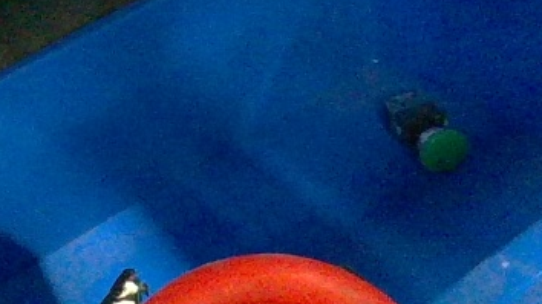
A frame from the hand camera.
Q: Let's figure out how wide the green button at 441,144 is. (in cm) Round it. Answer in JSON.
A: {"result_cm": 4}
